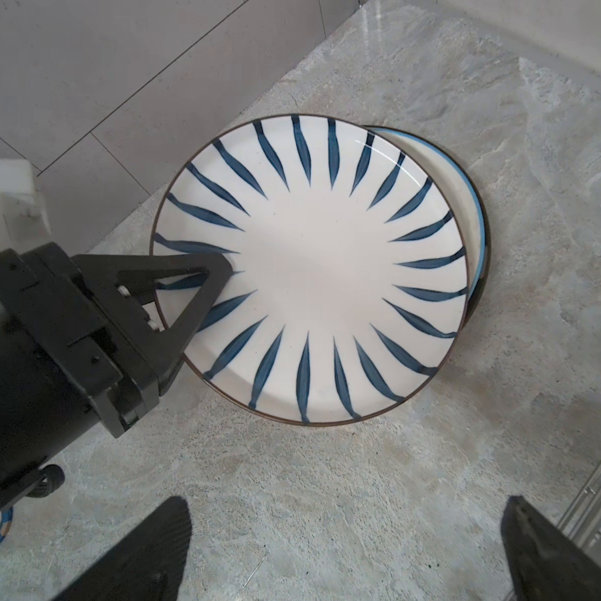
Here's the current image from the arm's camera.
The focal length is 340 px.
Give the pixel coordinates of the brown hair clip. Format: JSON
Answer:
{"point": null}
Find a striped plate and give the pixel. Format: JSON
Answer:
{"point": [316, 266]}
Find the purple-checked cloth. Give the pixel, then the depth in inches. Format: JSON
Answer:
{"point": null, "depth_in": null}
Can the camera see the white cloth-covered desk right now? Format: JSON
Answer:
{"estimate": false}
